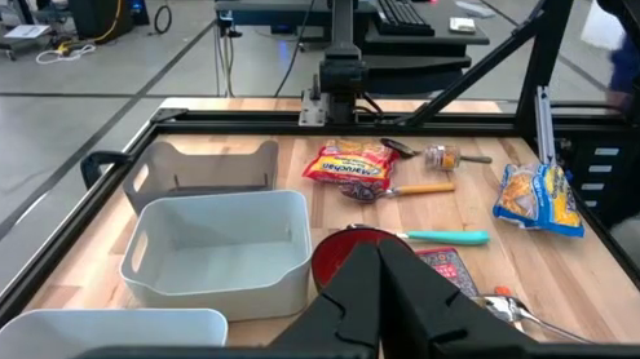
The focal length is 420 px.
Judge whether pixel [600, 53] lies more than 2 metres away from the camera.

yes

